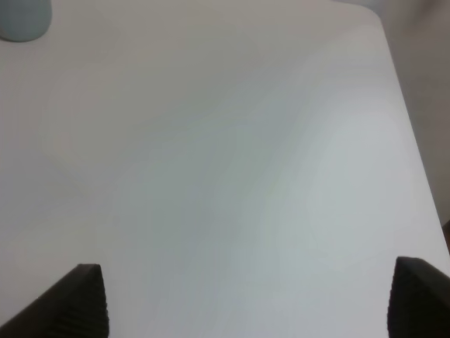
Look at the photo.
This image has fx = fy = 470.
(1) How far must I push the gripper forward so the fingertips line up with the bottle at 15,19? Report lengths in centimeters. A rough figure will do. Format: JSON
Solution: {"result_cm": 36}
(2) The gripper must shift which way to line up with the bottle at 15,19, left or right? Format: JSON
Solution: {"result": "left"}
